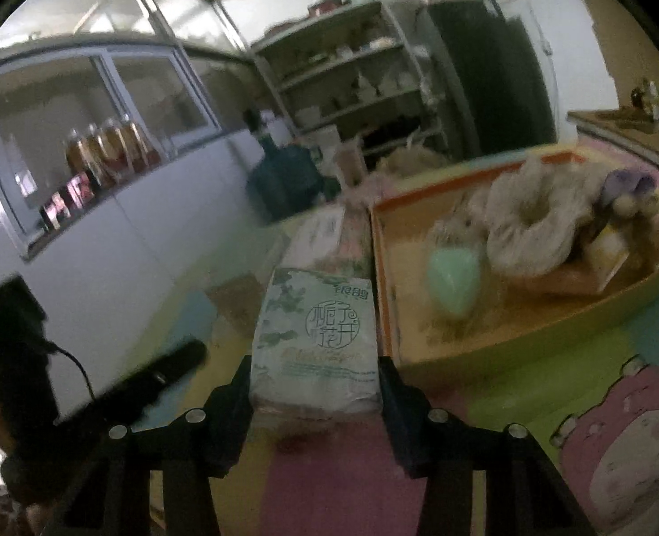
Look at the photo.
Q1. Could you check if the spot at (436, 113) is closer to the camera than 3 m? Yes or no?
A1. yes

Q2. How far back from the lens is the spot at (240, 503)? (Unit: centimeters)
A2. 12.3 cm

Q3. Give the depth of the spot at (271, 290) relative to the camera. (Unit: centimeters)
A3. 13.1 cm

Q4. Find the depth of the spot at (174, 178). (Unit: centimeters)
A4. 64.9 cm

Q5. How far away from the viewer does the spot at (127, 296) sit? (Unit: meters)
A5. 0.435 m

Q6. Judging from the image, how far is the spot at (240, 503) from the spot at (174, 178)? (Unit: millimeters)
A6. 757 mm

